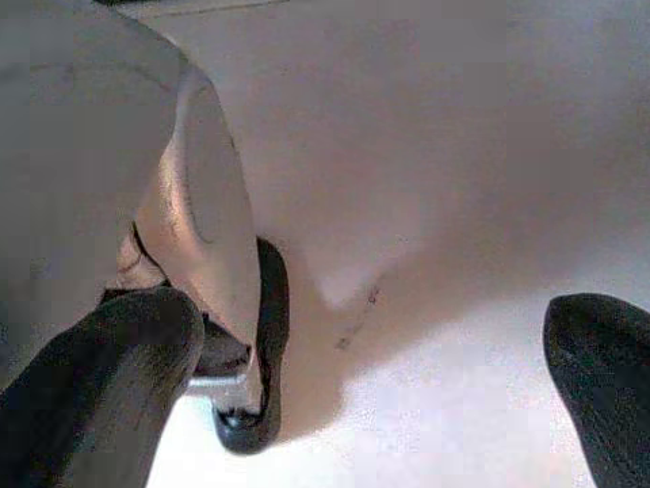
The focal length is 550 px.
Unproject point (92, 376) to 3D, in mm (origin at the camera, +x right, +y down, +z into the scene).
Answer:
(-29, 17, 69)

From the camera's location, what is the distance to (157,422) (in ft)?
0.289

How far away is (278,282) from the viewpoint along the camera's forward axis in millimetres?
477

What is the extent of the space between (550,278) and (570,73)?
194mm

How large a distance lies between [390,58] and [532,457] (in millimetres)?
394

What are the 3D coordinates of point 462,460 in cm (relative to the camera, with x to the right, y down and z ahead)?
(12.9, 20.2, 50.7)

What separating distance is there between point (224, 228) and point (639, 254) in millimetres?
452

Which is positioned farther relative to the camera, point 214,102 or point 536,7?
point 536,7

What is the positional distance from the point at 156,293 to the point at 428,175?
0.437 metres

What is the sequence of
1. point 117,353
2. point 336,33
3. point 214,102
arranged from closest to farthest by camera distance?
point 117,353 → point 214,102 → point 336,33

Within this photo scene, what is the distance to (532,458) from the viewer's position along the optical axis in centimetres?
50.6

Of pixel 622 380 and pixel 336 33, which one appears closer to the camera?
pixel 622 380

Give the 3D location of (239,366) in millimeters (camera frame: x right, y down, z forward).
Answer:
(-48, 69, 306)

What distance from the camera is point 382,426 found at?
508 mm

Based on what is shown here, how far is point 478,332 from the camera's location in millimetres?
509

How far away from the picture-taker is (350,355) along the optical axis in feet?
1.670

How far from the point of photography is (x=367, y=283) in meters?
0.509

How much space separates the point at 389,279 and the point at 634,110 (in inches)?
11.16

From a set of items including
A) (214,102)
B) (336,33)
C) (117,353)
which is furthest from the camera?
(336,33)

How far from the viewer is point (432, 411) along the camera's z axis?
507 mm

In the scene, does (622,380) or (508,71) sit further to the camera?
(508,71)

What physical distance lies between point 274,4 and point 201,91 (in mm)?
366

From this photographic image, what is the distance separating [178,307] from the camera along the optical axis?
0.095m
